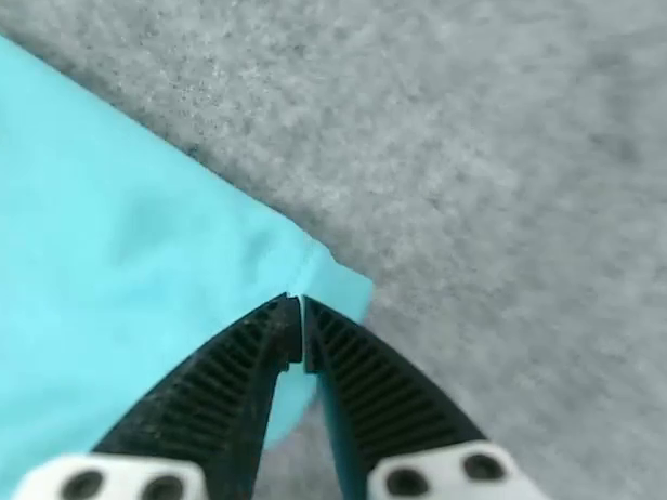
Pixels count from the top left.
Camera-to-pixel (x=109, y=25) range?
13.7 centimetres
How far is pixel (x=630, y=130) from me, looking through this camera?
17.2 centimetres
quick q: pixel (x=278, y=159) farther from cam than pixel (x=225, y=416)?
yes
